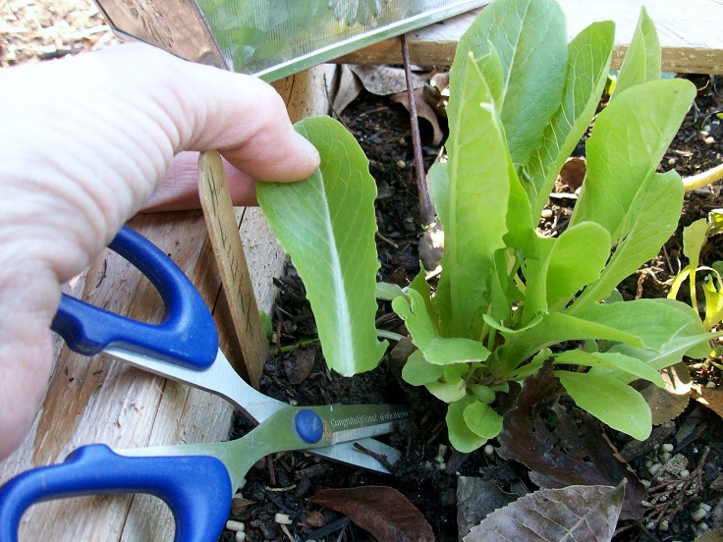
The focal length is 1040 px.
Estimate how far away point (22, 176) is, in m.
0.327
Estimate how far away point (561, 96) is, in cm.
43.6
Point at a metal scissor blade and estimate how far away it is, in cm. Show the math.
Position in the image: (269, 406)
Edges: (110, 347), (399, 453)
Size in the image = sqrt((399 - 110)**2 + (453 - 347)**2) = 308 px
Physical size ~ 12.5 cm
Distance = focal length * physical size / size in the image = 1040 * 12.5 / 308 = 42.2 cm
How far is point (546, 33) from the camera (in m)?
0.430
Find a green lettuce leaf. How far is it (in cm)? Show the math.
Position in the image: (333, 243)
Edges: (313, 117), (353, 372)
Size in the image = sqrt((353 - 313)**2 + (372 - 117)**2) = 258 px
Physical size ~ 10.5 cm
Distance = focal length * physical size / size in the image = 1040 * 10.5 / 258 = 42.3 cm
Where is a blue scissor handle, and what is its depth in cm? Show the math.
Position in the image: (137, 336)
Edges: (60, 304), (213, 324)
Size in the image = sqrt((213 - 60)**2 + (324 - 304)**2) = 154 px
Physical size ~ 5.9 cm
Distance = focal length * physical size / size in the image = 1040 * 5.9 / 154 = 39.8 cm
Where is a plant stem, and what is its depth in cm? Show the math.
Position in the image: (416, 142)
Edges: (402, 34), (427, 225)
Size in the image = sqrt((427 - 402)**2 + (225 - 34)**2) = 193 px
Physical size ~ 9.9 cm
Distance = focal length * physical size / size in the image = 1040 * 9.9 / 193 = 53.3 cm
